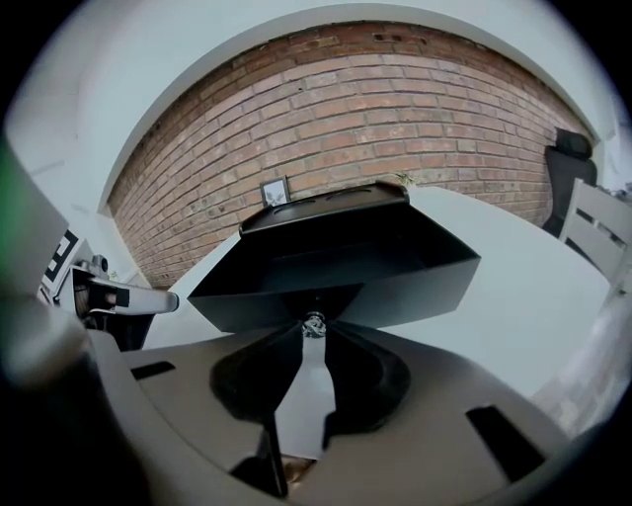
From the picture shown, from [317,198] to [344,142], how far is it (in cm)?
33.3

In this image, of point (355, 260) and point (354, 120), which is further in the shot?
point (354, 120)

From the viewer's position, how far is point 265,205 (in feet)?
1.77

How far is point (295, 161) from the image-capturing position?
19.25 inches

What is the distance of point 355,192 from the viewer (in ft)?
0.80

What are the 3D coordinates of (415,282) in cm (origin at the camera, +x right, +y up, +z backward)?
(7.6, -2.5, -10.2)

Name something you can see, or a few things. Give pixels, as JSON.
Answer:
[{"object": "small knob", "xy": [314, 323]}]

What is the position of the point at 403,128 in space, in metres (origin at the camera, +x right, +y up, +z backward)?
(0.299, 0.423, -0.391)

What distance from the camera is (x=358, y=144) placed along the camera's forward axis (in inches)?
17.38

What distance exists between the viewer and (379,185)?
0.791 ft

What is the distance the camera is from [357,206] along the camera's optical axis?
18.0 cm

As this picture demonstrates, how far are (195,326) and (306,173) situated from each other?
537 millimetres

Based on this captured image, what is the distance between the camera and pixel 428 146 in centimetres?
40.4

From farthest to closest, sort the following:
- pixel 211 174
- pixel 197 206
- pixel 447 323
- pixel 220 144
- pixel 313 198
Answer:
pixel 197 206 → pixel 211 174 → pixel 220 144 → pixel 313 198 → pixel 447 323

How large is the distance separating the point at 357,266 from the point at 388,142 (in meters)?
0.50

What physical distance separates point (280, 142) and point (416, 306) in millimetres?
598

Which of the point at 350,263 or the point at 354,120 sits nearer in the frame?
the point at 350,263

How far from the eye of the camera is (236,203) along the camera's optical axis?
0.58 m
